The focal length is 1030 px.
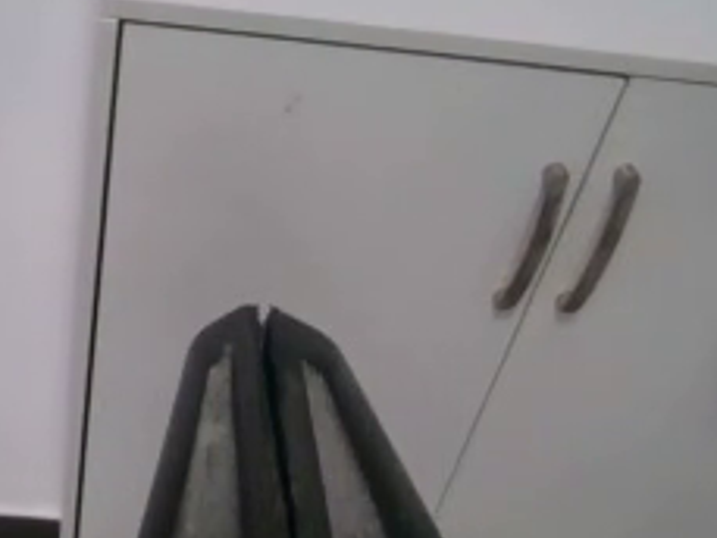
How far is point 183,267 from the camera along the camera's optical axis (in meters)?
0.510

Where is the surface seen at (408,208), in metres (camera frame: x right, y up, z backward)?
(0.022, 0.029, -0.519)

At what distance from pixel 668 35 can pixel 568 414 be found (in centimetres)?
22.6

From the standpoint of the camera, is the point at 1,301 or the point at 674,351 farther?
the point at 1,301

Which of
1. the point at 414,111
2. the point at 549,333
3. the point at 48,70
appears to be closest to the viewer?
the point at 414,111

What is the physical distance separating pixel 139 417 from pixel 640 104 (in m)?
0.301

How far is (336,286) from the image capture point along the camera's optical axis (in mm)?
540

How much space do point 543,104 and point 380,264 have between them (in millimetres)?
108

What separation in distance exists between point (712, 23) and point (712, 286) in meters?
0.136

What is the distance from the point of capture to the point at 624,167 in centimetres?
53.1

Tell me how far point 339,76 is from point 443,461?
277 mm

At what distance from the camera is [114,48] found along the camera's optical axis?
1.409 ft

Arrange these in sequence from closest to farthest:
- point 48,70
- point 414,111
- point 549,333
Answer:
point 414,111 → point 549,333 → point 48,70

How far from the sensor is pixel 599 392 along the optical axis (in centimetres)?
62.9

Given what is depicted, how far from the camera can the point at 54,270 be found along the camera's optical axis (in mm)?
808

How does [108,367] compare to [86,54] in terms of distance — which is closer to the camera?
[108,367]

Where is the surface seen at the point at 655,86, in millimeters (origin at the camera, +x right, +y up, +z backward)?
(131, 81, -507)

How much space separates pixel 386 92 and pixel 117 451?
0.259m

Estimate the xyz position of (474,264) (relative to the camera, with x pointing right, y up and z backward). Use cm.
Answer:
(5.7, 0.1, -54.9)

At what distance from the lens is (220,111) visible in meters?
0.464

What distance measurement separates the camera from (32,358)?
34.64 inches

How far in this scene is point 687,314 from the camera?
1.971 ft

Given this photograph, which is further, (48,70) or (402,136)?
(48,70)
